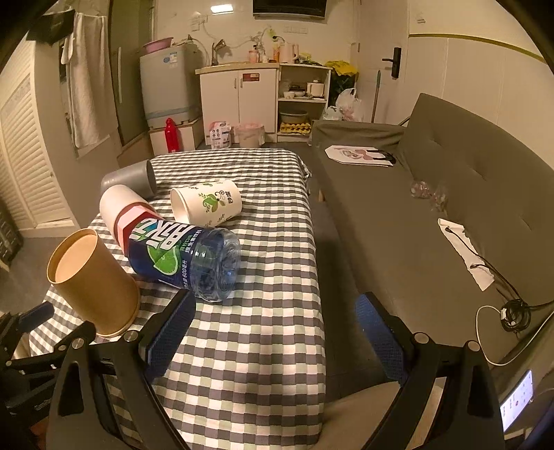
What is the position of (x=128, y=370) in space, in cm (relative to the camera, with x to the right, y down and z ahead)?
(-4.8, 4.5, 4.5)

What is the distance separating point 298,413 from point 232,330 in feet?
0.32

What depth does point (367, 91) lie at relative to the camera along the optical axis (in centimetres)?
144.7

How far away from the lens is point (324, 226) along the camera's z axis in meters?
1.11

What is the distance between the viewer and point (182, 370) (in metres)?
0.14

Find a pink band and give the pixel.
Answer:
(128,216)

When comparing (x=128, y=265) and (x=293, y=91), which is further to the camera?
(x=293, y=91)

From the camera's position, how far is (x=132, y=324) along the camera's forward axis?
170 millimetres

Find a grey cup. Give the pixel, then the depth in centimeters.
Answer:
(130,178), 29.0 centimeters

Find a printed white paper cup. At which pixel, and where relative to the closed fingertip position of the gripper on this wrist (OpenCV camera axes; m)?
(206,204), offset (-0.084, -0.069, 0.110)

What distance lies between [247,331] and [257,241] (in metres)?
0.12

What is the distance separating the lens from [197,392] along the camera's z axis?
0.432 feet

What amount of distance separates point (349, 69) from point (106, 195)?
218.9 centimetres

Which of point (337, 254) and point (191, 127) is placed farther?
point (191, 127)

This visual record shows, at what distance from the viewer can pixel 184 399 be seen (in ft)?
0.41

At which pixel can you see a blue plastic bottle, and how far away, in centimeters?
(187, 256), 16.3 centimeters

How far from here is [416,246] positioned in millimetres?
535

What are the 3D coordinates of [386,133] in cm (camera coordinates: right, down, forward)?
(62.8, -56.8, 100.1)

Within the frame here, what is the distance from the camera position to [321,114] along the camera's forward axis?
1.89 metres

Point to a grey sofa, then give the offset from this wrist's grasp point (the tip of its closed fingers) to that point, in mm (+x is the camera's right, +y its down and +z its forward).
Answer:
(450, 208), offset (690, -134, 505)

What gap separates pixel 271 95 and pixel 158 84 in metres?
1.05

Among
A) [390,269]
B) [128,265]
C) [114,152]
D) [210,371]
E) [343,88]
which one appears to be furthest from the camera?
[343,88]
